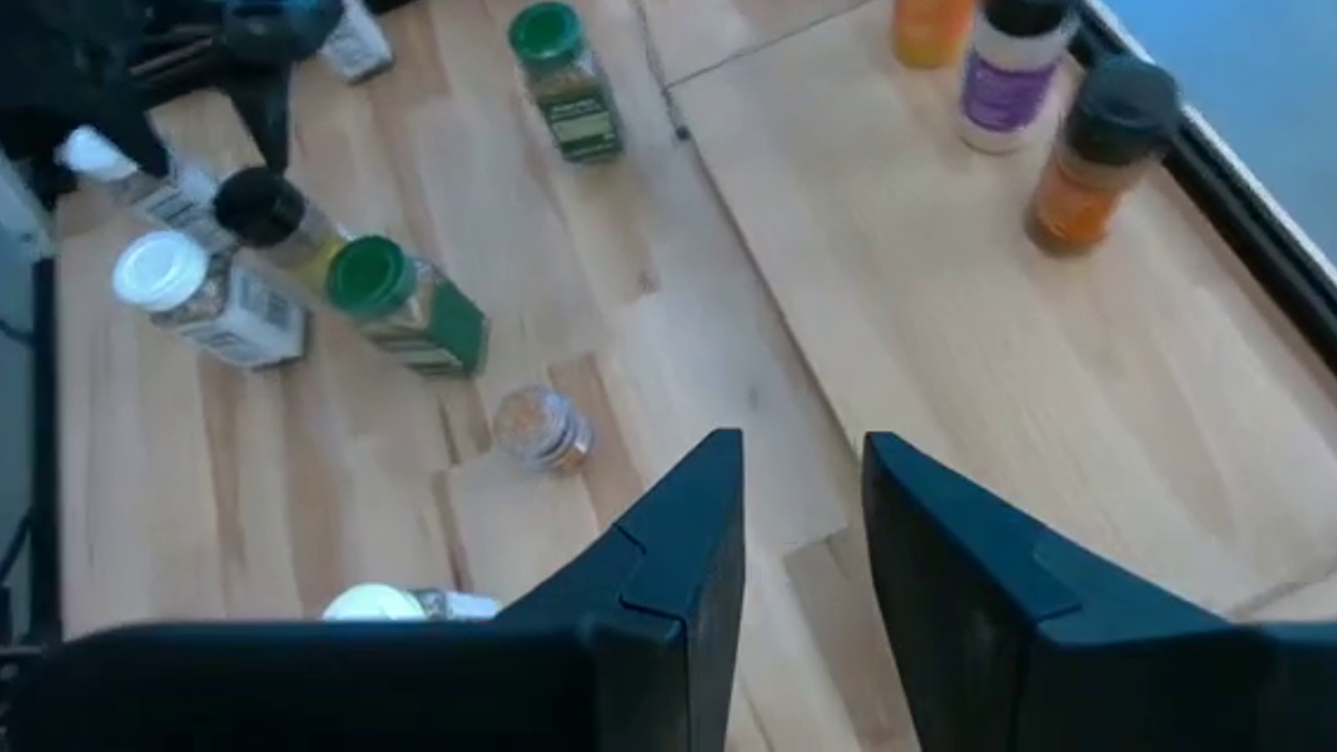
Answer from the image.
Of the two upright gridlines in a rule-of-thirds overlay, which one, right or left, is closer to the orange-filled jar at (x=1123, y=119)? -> Right
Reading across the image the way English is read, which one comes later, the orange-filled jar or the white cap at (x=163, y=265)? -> The orange-filled jar
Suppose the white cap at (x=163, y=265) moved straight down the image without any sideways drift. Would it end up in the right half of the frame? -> No
